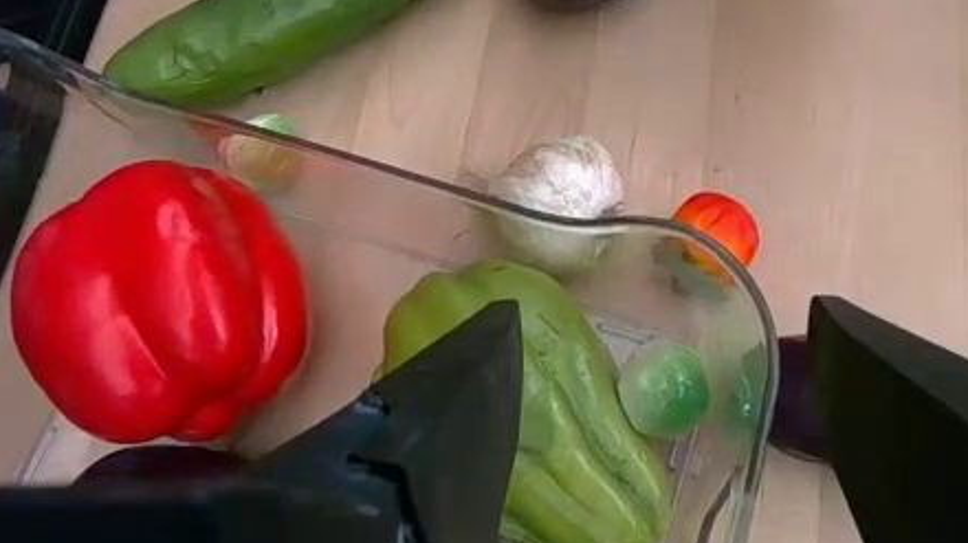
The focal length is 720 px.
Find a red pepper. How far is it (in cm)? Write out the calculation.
Position in the image: (159, 295)
Opposite edges: (82, 198), (239, 418)
Size in the image = √((239 - 82)² + (418 - 198)²) = 270 px
Actual size ≈ 8.2 cm
Distance from the camera = focal length · actual size / size in the image = 720 · 8.2 / 270 = 21.9 cm
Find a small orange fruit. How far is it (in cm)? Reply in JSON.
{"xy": [720, 225], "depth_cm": 23.6}
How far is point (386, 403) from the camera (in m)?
0.07
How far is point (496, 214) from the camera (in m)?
0.21
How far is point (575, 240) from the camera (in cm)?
22.8
